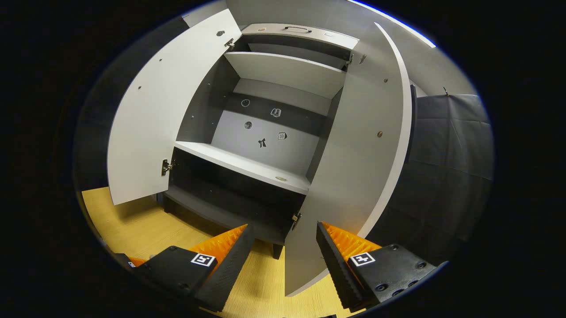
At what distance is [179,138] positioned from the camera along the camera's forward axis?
38.2 cm

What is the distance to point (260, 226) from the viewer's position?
0.467 meters

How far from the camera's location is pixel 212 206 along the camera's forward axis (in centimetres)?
46.3

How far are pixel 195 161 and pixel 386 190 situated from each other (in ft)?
2.086

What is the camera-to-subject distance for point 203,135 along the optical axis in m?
0.523

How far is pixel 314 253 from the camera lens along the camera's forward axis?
0.185 metres

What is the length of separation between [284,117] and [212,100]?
1.069ft

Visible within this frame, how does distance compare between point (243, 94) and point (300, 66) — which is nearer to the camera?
point (300, 66)

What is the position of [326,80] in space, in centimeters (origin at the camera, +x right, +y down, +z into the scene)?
(16.3, -35.5, 43.9)

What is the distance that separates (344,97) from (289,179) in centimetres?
31.9

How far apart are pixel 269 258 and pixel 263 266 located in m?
0.052

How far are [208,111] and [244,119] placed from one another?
0.565 feet

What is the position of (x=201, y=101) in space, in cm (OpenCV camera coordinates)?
(-30.6, -25.5, 41.5)

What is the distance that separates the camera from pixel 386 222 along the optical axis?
702mm

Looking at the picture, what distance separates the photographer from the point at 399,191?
2.305ft

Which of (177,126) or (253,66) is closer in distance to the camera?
(177,126)

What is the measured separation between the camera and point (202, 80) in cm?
35.1

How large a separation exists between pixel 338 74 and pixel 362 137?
367mm

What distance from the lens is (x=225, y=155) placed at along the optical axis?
0.465m

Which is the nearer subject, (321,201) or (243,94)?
(321,201)

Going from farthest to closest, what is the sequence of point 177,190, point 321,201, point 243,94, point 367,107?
point 243,94 > point 177,190 > point 321,201 > point 367,107

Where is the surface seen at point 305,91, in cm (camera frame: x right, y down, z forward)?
(10.3, -37.9, 58.5)

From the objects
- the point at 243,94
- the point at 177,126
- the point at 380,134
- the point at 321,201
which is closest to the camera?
the point at 380,134
